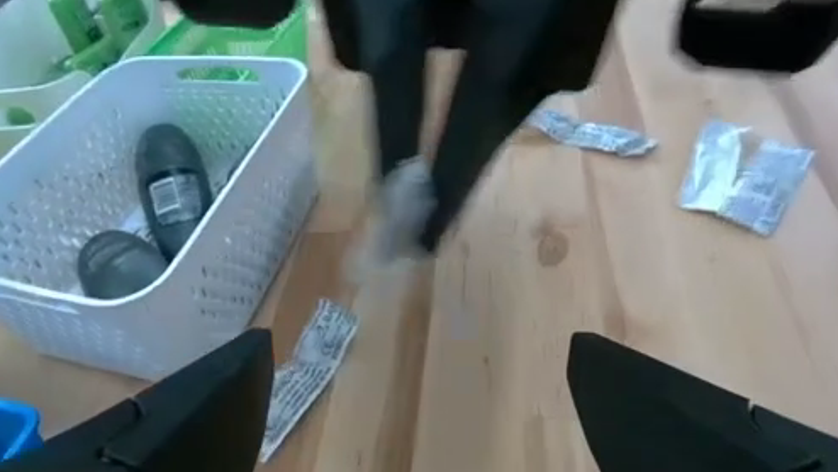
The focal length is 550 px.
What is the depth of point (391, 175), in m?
0.112
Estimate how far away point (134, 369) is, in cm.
28.0
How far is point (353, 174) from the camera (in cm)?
39.1
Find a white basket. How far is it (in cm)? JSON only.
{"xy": [126, 180], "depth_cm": 38.1}
